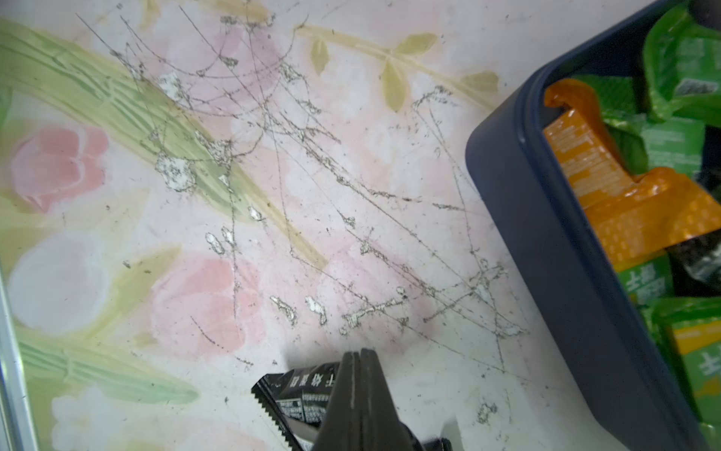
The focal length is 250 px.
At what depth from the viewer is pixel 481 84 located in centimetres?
15.1

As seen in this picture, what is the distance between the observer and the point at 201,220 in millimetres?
155

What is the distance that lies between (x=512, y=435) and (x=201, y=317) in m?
0.191

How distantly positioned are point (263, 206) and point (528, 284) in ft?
0.525

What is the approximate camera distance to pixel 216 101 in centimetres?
15.6

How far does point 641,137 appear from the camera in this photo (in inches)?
4.87

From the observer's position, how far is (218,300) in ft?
0.503

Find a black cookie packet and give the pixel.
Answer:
[299, 394]

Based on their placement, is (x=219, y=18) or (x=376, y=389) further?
(x=219, y=18)

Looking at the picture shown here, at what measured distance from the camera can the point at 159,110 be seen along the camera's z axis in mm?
157

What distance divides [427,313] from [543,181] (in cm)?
8.8

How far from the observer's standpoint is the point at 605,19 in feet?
0.488

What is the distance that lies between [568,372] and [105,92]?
0.323m

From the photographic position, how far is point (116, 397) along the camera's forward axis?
15.3 cm

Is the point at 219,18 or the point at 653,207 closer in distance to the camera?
the point at 653,207

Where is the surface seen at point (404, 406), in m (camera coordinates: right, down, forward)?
(0.025, 0.098, 0.148)

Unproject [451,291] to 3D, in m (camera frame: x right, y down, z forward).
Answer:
(0.053, 0.036, 0.149)

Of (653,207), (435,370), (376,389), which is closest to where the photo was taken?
(376,389)
